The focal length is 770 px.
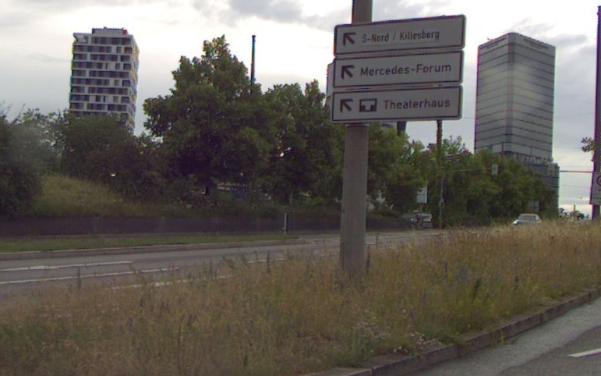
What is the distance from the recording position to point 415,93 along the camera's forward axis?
40.1 ft

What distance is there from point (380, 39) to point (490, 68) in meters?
1.67

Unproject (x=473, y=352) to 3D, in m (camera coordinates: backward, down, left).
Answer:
(-8.93, 1.73, -1.84)

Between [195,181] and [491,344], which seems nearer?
[491,344]

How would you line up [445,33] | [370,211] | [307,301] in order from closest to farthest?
1. [307,301]
2. [445,33]
3. [370,211]

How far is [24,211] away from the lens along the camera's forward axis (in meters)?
31.5

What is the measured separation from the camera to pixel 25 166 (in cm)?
3044

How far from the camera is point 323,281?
986cm

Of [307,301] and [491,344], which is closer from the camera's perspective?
[491,344]

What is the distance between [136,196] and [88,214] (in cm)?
545

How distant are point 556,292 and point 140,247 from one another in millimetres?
12429

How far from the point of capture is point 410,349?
26.4 feet

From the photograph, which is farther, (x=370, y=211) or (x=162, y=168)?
(x=370, y=211)

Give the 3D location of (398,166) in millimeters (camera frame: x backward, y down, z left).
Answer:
(-71365, -1813, -8406)

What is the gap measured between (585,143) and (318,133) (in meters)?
16.9

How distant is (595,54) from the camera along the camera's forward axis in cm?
4343

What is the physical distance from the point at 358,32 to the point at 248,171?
117ft

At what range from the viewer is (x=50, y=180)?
36.9 metres

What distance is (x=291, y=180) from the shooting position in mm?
56744

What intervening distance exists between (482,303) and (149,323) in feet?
16.6

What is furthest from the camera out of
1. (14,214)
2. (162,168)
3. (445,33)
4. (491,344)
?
(162,168)

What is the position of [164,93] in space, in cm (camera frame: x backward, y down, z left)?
(-4897, -591, 875)

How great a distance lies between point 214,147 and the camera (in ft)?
149
